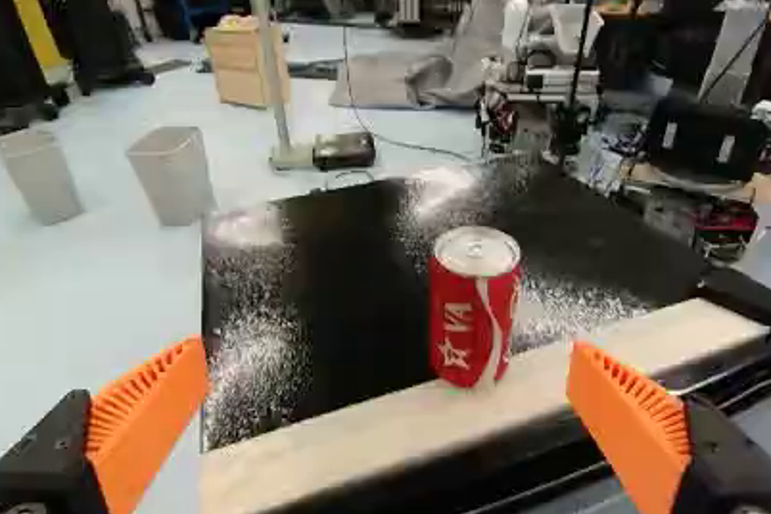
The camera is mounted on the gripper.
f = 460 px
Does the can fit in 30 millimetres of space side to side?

No.

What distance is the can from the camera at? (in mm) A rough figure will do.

287 millimetres.

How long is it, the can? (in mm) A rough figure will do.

113 millimetres.

